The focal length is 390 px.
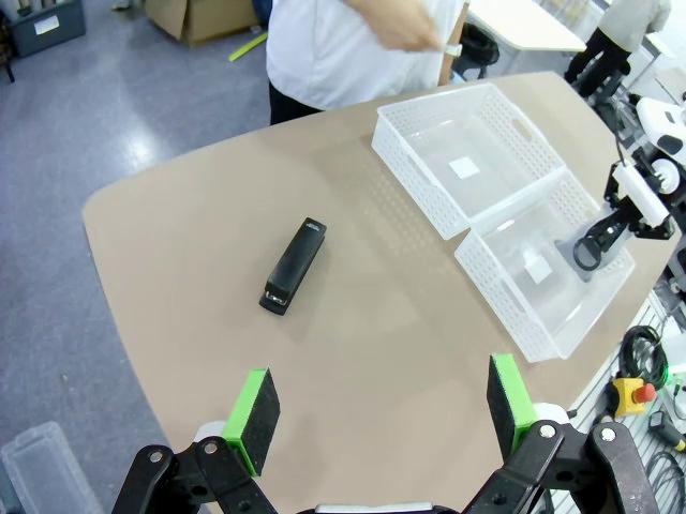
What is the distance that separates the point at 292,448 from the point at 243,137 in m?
0.427

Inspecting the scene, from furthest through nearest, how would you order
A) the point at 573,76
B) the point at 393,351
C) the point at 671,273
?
the point at 573,76 > the point at 671,273 > the point at 393,351

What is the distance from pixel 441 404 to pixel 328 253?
23.6 centimetres

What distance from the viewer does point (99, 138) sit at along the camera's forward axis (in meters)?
1.517

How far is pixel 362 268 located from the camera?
19.58 inches

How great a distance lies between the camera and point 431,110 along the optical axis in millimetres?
608

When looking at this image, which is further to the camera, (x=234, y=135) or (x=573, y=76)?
(x=573, y=76)

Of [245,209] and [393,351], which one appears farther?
[245,209]

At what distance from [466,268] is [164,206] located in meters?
0.420

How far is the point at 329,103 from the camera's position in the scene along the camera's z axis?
72.0cm

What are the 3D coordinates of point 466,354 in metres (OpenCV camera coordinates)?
(0.160, 0.119, 0.479)

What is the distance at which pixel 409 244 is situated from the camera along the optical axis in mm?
531

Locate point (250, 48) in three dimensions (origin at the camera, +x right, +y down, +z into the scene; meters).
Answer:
(-0.543, -1.247, 1.981)

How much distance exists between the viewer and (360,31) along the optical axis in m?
0.575

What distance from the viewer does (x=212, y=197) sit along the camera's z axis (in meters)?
0.489

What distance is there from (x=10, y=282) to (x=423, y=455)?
1.592 metres

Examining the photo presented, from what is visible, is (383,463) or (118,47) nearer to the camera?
(383,463)

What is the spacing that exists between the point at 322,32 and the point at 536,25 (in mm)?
1058

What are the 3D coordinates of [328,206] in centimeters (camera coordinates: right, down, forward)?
(-2.1, -7.8, 52.6)

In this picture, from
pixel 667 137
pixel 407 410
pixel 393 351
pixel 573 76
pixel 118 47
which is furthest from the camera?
pixel 573 76

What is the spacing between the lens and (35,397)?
38.86 inches

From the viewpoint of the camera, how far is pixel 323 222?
51.3 centimetres

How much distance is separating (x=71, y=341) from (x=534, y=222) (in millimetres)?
1426
